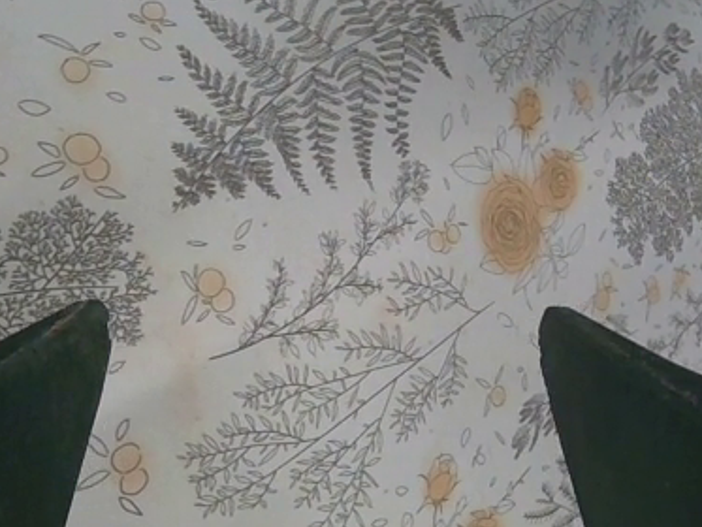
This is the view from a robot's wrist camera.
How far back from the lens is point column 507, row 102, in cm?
33.8
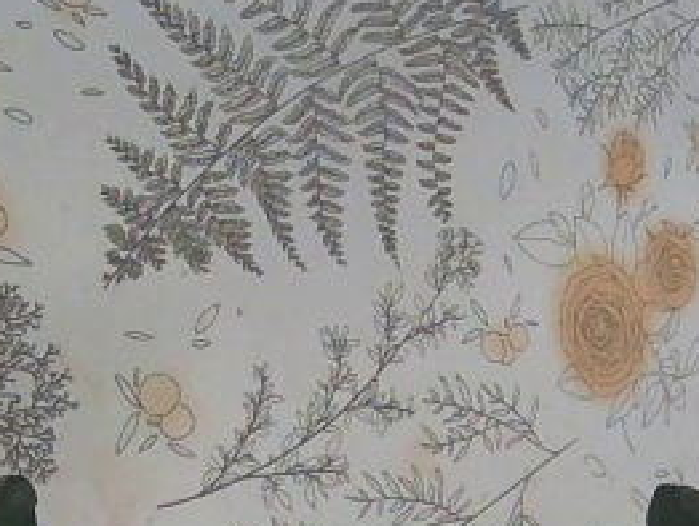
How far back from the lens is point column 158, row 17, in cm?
25.0
